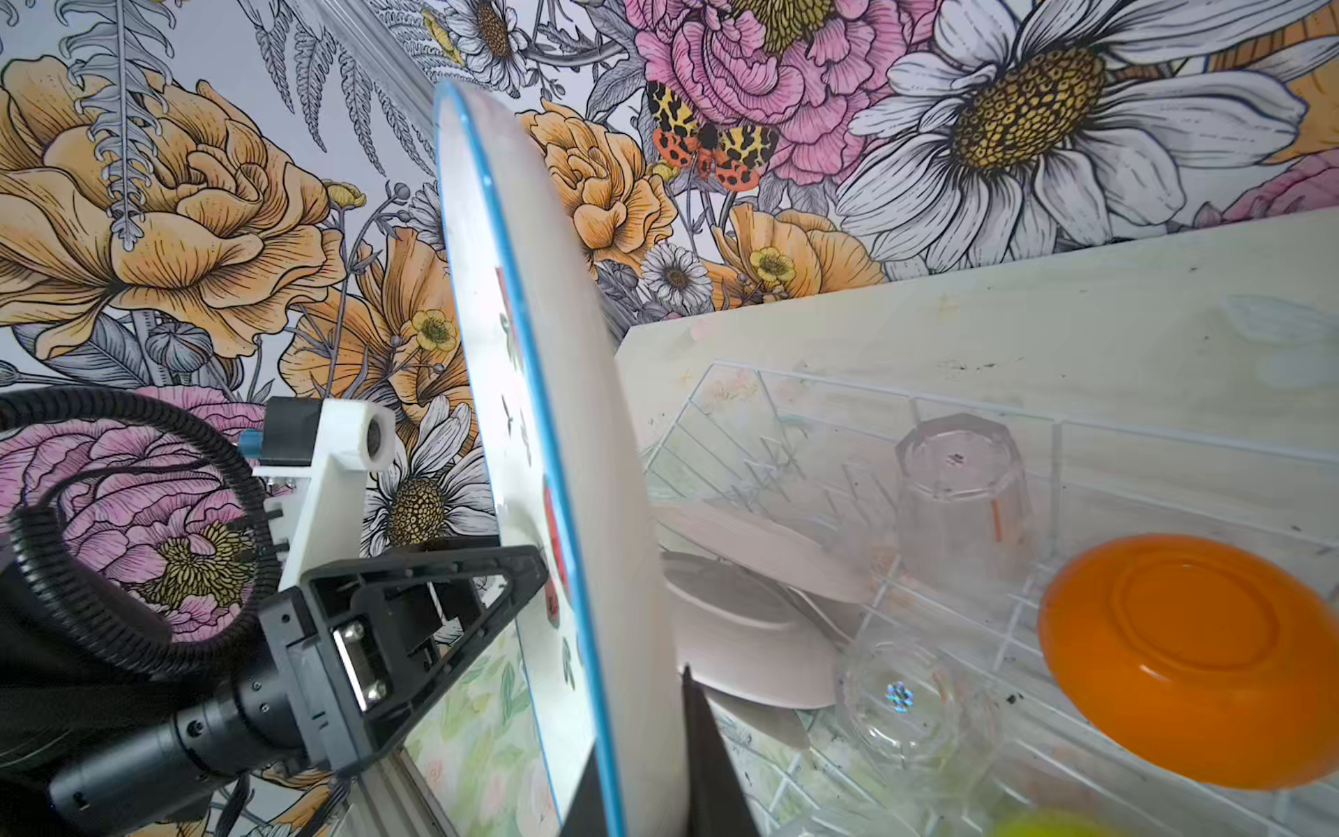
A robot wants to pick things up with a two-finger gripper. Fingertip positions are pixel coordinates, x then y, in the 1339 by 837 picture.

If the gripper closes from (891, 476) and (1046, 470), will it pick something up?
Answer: Yes

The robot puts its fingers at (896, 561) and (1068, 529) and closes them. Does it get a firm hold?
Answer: No

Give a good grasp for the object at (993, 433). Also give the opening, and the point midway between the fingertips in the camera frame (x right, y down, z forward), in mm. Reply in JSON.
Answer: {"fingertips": [[884, 506], [1040, 469]], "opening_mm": 90, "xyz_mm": [197, 28, 307]}

